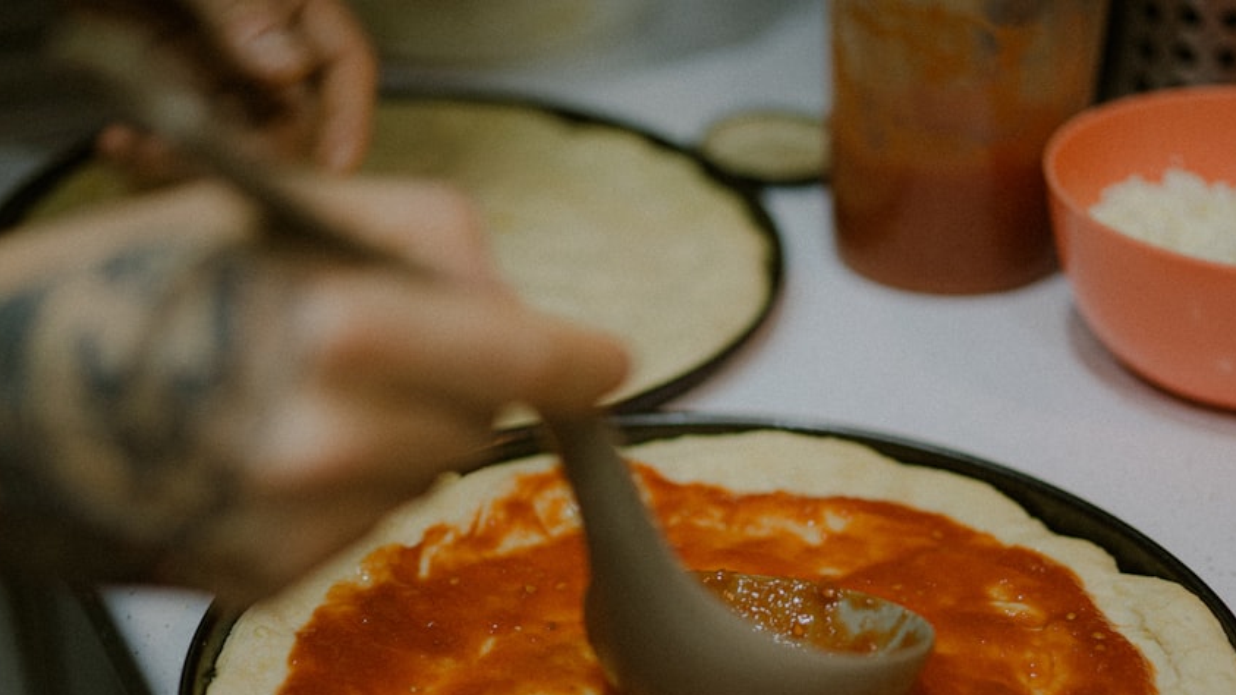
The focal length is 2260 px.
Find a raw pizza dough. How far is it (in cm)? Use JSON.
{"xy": [578, 225], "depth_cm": 89.2}
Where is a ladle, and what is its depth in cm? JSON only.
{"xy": [623, 540], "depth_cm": 54.5}
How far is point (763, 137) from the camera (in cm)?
96.8
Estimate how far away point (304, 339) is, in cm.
44.2
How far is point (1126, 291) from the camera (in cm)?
71.6
